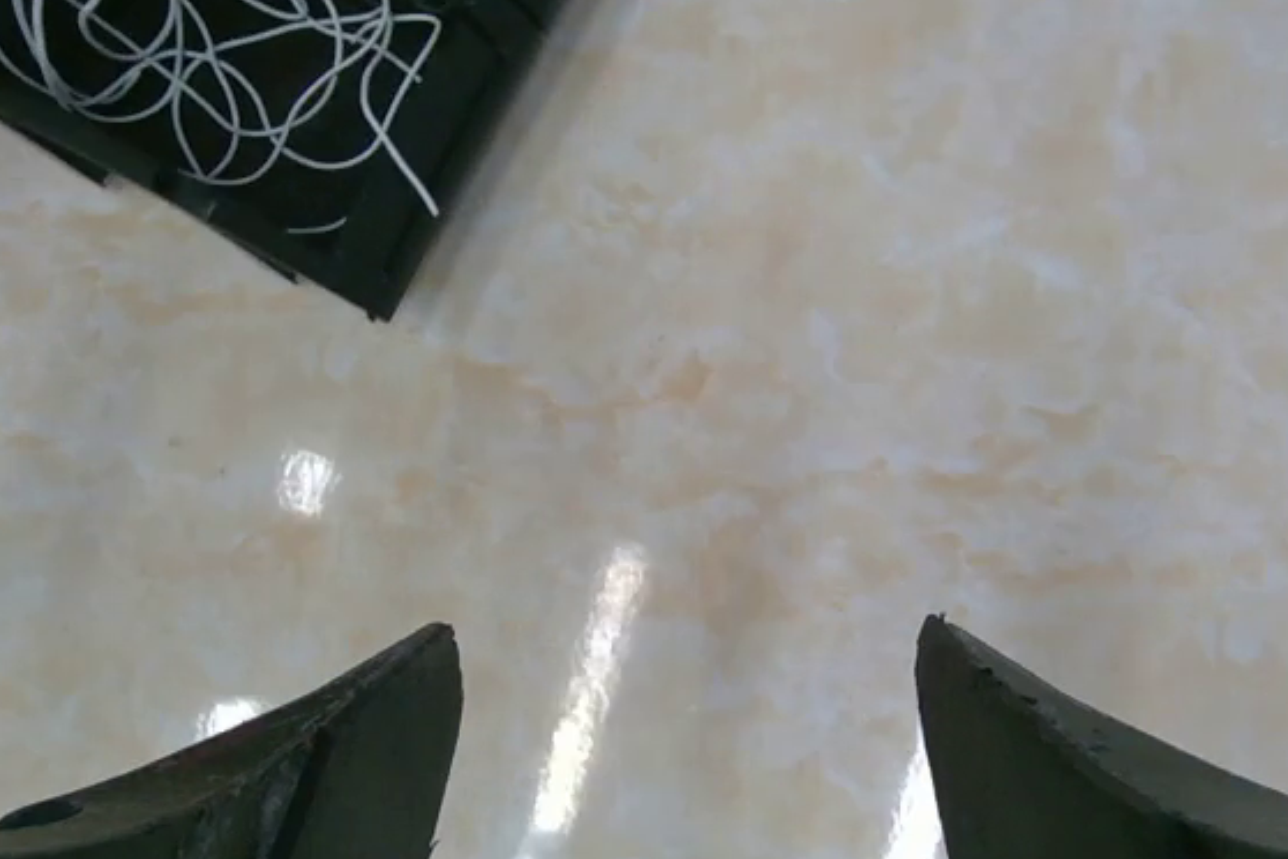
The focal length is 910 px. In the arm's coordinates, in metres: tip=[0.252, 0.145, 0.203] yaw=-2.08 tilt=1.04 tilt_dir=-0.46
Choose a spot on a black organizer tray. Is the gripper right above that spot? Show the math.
Black organizer tray: pixel (495, 3)
Going straight down, the gripper lands at: (733, 655)
Gap right in the picture ~ -0.081 m
Gap up in the picture ~ 0.221 m
Picture right, in the arm's axes = (cos(yaw), sin(yaw)) = (cos(-2.08), sin(-2.08)) = (-0.487, -0.873)
Picture up, in the arm's axes = (-sin(yaw), cos(yaw)) = (0.873, -0.487)
Move = gap right * picture right + gap up * picture up = -0.081 * (-0.487, -0.873) + 0.221 * (0.873, -0.487) = (0.232, -0.037) m
New position = tip + move = (0.252, 0.145) + (0.232, -0.037) = (0.484, 0.108) m
Length of the move = sqrt(0.232**2 + (-0.037)**2) = 0.235 m
Lined up (within 0.02 m)? 0.235 >= 0.02, so no
